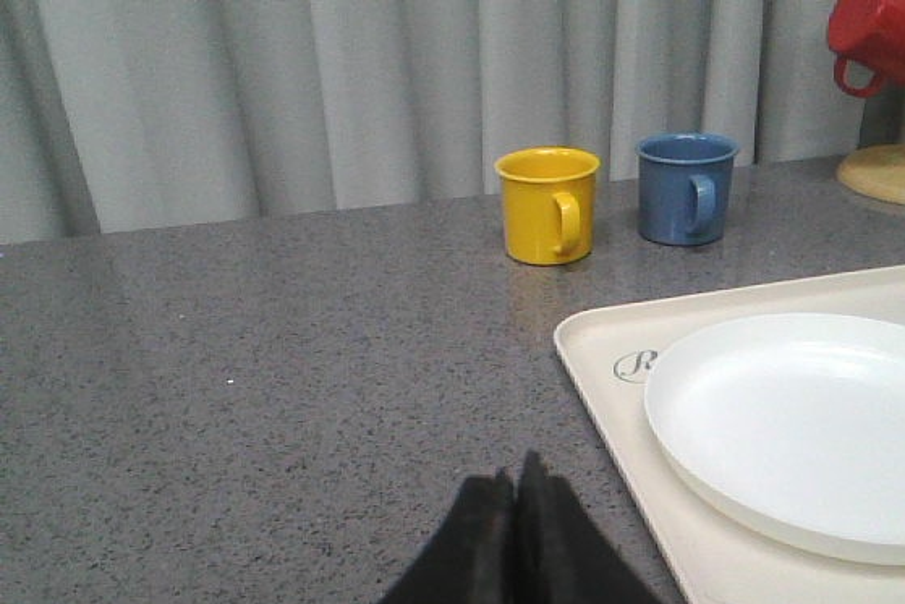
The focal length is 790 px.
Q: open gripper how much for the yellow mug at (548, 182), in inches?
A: 2.6
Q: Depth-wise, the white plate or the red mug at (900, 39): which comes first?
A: white plate
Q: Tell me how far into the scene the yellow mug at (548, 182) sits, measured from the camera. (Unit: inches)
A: 21.7
